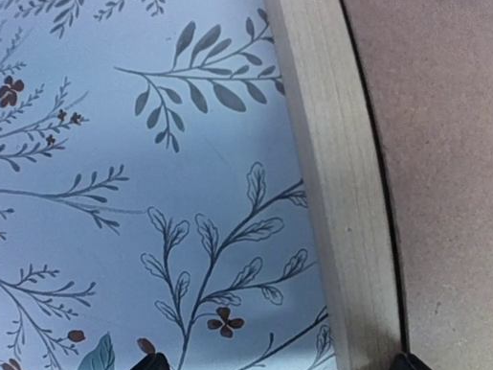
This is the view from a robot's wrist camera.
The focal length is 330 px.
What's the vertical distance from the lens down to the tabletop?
~11.0 centimetres
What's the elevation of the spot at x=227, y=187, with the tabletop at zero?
~0.0 centimetres
